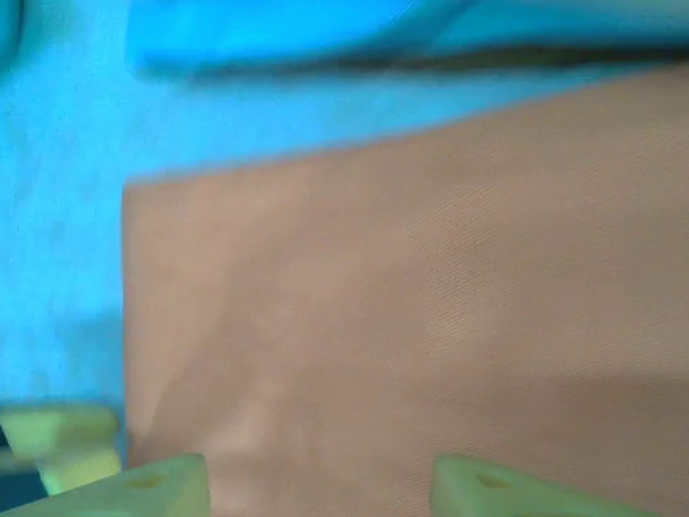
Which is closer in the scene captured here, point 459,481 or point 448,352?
point 459,481

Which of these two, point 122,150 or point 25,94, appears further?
point 25,94

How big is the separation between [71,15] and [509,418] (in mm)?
392

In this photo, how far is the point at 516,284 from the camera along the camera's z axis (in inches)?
7.22

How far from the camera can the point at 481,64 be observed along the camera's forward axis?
8.71 inches

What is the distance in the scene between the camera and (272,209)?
232 millimetres

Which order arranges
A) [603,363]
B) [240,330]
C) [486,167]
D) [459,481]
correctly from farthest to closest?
[240,330]
[486,167]
[603,363]
[459,481]

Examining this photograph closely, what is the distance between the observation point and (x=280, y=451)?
0.222 m

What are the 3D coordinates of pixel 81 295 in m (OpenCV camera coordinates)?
(-0.177, 0.025, 0.347)

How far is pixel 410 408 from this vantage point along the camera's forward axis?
0.197 meters

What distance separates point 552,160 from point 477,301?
2.17 inches

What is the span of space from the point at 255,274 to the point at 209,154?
9.7 cm

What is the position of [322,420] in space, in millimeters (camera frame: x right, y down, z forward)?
(-9, 66, 214)

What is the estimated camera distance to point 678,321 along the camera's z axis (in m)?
0.163

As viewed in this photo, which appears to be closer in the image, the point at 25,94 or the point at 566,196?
the point at 566,196

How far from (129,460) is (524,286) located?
209mm

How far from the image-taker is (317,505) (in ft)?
0.695

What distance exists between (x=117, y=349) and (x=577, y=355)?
26.6 centimetres

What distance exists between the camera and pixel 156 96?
32.3 centimetres

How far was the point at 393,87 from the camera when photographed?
0.241m

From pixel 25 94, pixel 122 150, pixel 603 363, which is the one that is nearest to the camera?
pixel 603 363

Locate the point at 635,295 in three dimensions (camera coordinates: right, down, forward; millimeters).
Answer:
(90, 12, 169)

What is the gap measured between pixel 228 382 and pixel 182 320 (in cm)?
3.9
